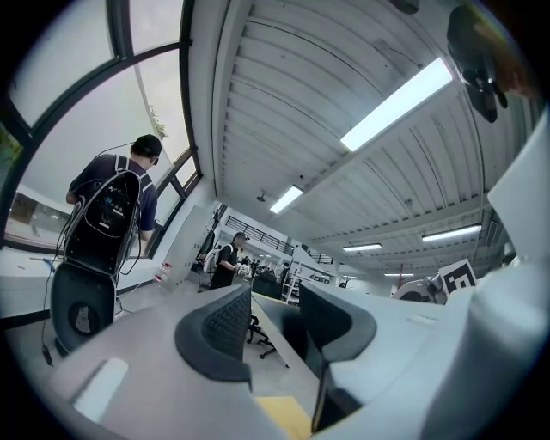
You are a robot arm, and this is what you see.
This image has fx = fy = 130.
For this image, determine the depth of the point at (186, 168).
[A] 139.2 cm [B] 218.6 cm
B
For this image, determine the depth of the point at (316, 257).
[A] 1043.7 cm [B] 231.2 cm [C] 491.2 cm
C
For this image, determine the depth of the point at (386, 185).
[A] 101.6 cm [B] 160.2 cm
B
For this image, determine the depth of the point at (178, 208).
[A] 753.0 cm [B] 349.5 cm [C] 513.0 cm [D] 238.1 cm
D
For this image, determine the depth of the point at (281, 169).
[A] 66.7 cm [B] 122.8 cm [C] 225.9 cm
C
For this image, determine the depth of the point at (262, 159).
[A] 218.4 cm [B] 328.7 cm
A
